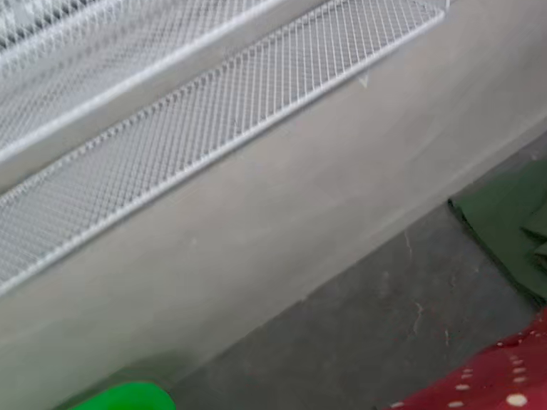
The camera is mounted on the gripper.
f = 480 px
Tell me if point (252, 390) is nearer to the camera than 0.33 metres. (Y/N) N
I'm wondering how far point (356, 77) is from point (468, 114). About 0.206 metres
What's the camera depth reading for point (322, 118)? About 0.558 metres
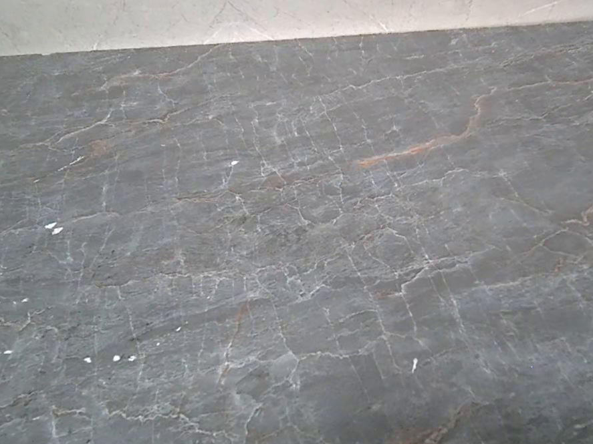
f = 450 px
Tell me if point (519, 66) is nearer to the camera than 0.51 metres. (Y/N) Y
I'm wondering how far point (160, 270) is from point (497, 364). About 0.175 metres
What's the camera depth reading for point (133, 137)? About 0.344 metres
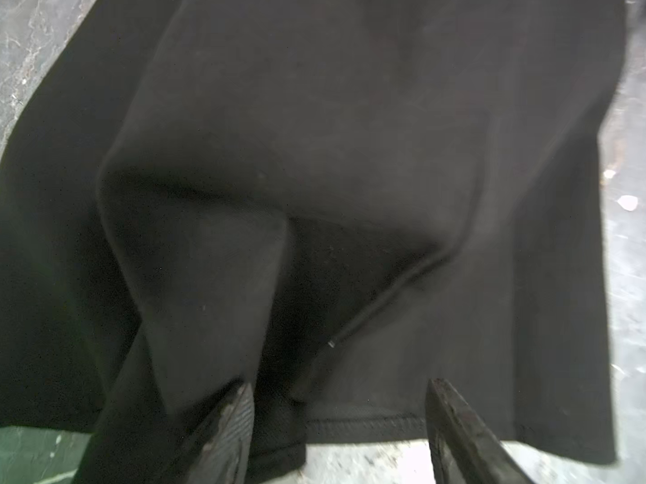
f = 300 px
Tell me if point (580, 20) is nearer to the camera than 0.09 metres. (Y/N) N
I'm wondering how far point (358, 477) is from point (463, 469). About 0.107 metres
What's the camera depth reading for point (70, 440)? About 0.164 metres
